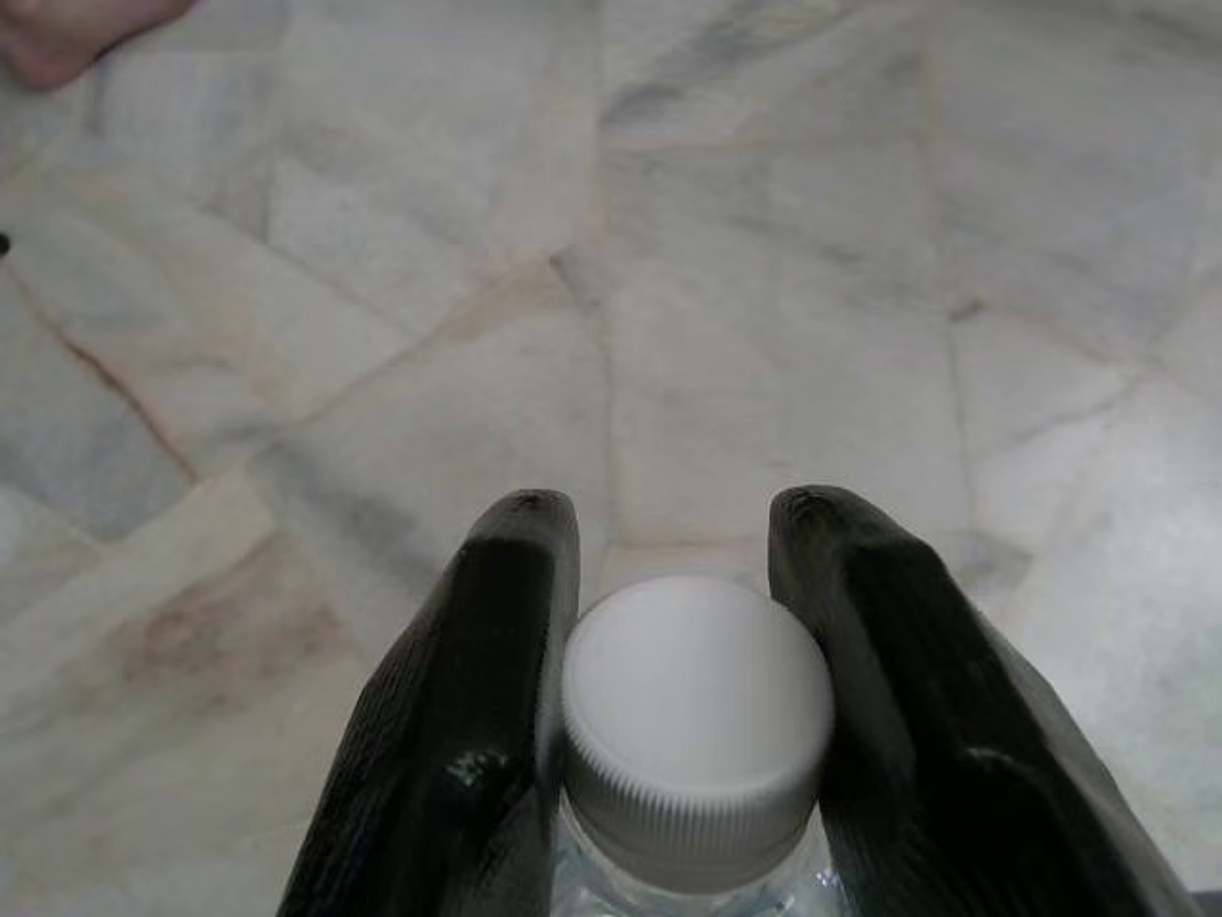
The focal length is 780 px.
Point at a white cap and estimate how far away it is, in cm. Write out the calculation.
Location: (697, 686)
Edges: (568, 734), (829, 734)
Size in the image = 829 - 568 = 261 px
Real size ≈ 2.4 cm
Distance = focal length · real size / size in the image = 780 · 2.4 / 261 = 7.2 cm
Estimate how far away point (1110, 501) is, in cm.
70.0
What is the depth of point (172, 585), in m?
0.729
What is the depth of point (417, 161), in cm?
82.0
